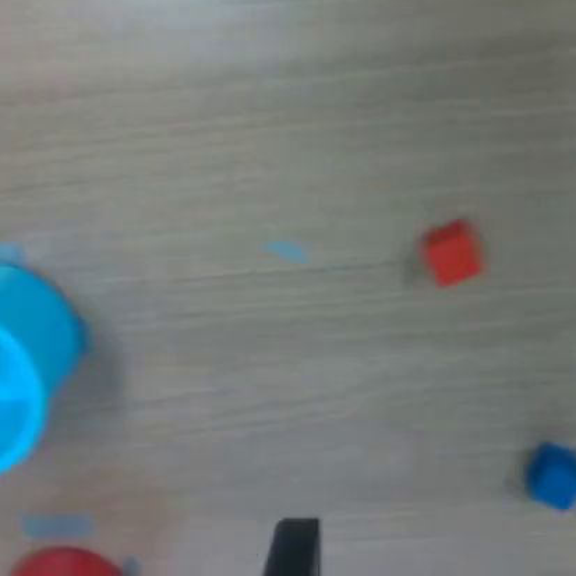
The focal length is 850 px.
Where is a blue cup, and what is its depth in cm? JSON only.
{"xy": [14, 335], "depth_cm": 40.7}
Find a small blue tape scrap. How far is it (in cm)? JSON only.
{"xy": [57, 526], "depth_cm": 52.9}
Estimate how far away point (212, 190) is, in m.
0.456
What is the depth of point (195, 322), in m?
0.483
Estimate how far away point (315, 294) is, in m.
0.477
